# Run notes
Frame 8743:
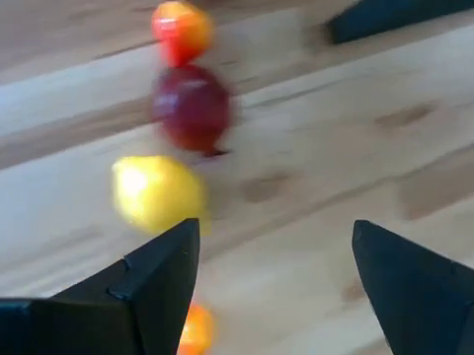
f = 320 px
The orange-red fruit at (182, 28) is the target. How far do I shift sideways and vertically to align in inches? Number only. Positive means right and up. [-1.8, 2.9]
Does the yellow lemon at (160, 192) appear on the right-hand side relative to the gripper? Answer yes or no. No
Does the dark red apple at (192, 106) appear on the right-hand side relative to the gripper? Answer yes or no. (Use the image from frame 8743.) No
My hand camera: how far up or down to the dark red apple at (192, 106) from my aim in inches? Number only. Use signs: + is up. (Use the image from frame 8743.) 1.4
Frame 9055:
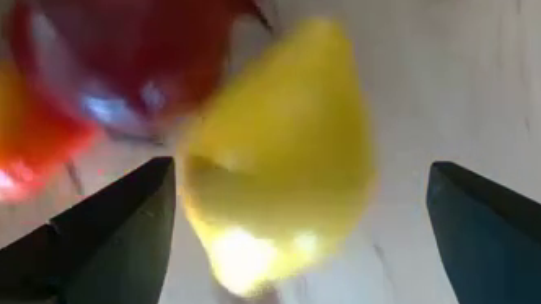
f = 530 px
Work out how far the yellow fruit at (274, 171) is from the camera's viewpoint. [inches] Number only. 4.2
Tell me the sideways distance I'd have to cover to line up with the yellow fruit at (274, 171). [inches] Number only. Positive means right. -0.3
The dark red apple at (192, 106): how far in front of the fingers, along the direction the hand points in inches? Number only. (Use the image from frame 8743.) 2.8
